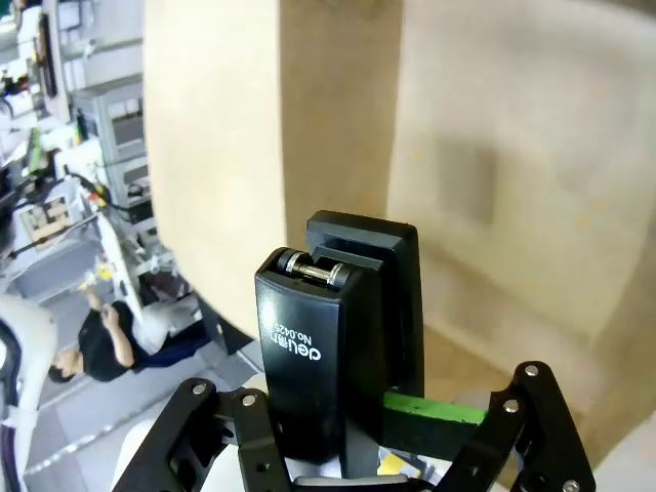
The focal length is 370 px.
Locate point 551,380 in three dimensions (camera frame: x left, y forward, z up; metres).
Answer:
(-0.069, 0.097, -0.039)

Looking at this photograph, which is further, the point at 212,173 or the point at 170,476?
the point at 212,173

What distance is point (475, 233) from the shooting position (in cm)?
20.3

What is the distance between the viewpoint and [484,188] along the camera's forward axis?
0.188m

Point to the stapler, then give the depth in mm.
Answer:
[338, 337], 87 mm

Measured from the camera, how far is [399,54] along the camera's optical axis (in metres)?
0.189

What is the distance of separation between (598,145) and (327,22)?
0.138m

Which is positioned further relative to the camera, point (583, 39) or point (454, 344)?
point (454, 344)

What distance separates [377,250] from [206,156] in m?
0.147

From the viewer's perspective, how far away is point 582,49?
12.0 centimetres

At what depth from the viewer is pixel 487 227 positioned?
19.6 cm

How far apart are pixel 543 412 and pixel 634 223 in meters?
0.112

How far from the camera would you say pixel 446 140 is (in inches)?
7.58

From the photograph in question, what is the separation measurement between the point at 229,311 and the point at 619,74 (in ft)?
0.902

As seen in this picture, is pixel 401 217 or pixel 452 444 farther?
pixel 401 217

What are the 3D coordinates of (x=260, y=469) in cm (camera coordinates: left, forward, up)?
(1.6, 7.9, -5.2)

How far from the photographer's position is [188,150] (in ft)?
0.760

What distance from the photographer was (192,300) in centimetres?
220.6
